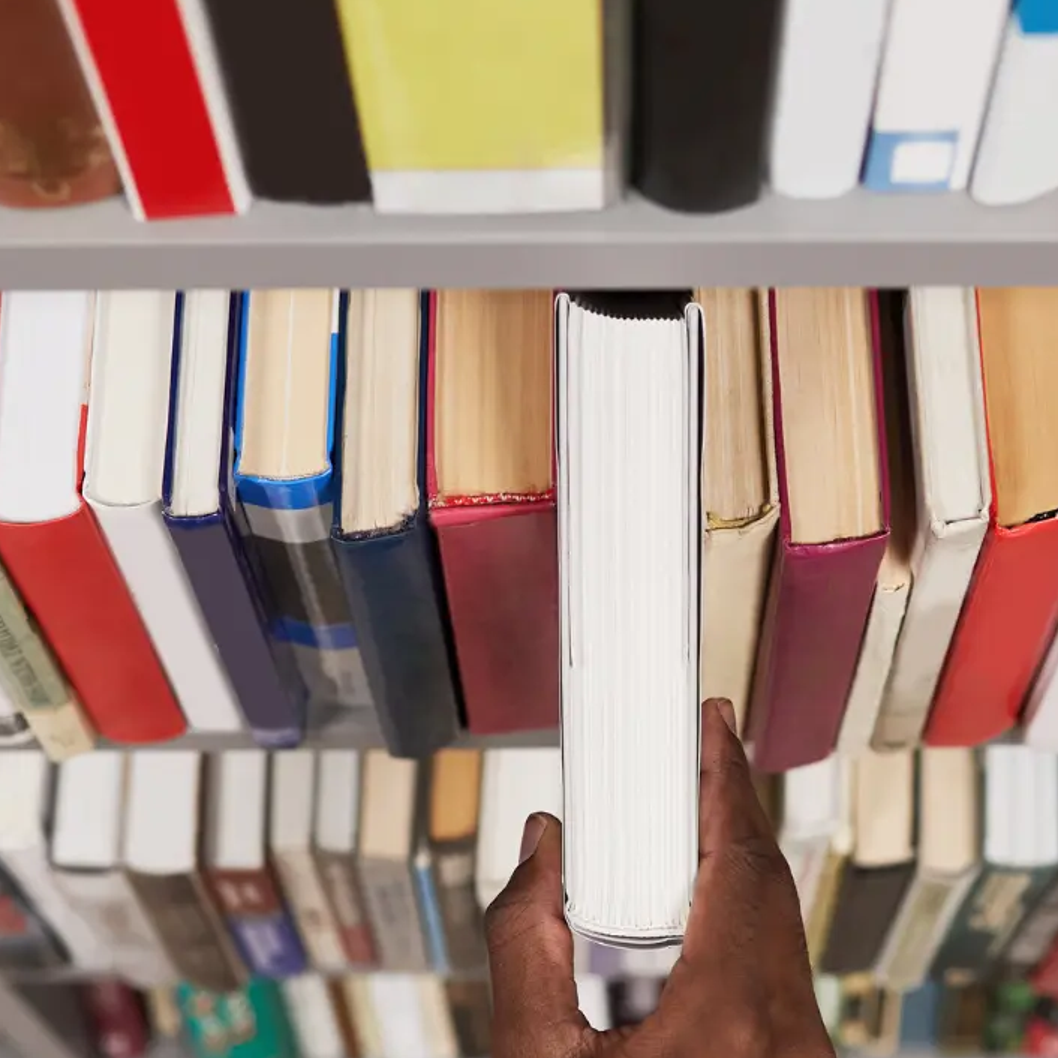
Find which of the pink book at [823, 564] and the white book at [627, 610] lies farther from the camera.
The pink book.
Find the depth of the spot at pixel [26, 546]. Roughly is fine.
Around 76 centimeters.
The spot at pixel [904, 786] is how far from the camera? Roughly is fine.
Around 107 centimeters.
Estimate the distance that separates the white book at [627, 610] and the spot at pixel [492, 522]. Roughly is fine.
Around 11 centimeters.
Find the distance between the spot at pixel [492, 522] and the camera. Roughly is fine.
Around 74 centimeters.
